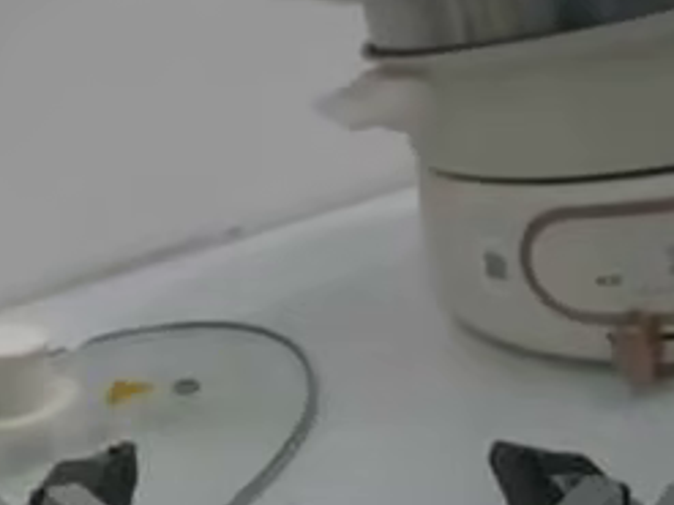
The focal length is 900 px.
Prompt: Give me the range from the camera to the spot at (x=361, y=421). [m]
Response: 0.413 meters

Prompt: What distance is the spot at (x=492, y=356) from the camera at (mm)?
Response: 442 millimeters

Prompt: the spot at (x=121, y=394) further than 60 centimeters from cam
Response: nope

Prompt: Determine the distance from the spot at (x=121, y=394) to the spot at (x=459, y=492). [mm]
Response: 193 millimeters

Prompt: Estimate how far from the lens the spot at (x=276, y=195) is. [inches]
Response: 30.4 inches

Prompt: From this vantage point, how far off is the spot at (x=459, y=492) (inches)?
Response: 13.6 inches

